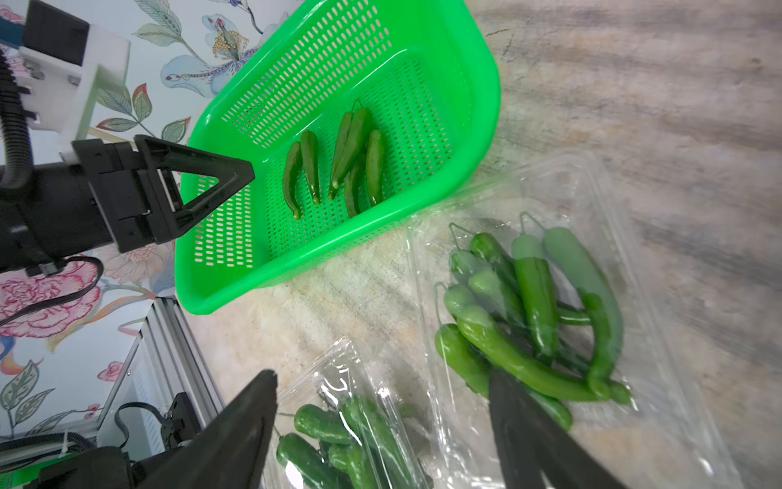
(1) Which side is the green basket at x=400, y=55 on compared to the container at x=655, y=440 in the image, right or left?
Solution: left
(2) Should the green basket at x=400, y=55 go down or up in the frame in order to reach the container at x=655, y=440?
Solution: down
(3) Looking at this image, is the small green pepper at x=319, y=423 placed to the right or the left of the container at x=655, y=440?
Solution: left
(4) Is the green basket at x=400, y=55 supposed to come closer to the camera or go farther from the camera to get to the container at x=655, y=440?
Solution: closer
